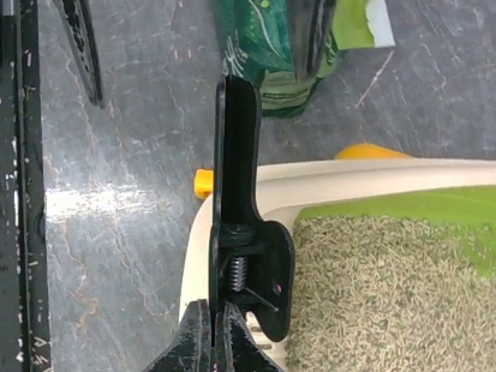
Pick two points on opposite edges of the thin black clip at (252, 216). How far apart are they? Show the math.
Actual size ≈ 6.1 cm
Endpoints: (250, 309), (256, 90)
Size in pixels = √((256 - 250)² + (309 - 90)²) = 219 px
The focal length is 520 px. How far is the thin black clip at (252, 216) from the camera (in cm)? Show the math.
Distance = focal length · actual size / size in pixels = 520 · 6.1 / 219 = 14.5 cm
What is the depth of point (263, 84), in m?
0.41
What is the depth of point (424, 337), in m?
0.41
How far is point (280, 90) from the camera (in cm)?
41.6
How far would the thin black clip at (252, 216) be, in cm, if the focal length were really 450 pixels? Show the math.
Distance = focal length · actual size / size in pixels = 450 · 6.1 / 219 = 12.5 cm
